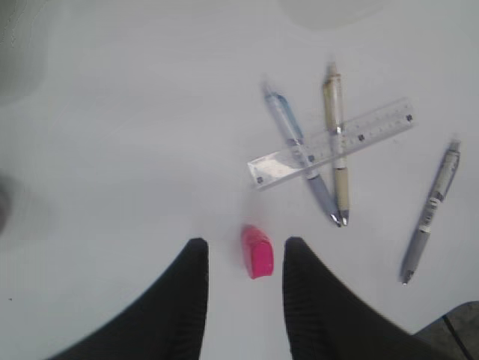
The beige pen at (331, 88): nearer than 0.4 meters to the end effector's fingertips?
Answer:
yep
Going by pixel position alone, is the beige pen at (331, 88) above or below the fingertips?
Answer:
above
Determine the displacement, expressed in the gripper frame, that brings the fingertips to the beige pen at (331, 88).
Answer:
right by 0.077 meters, up by 0.022 meters, forward by 0.227 meters
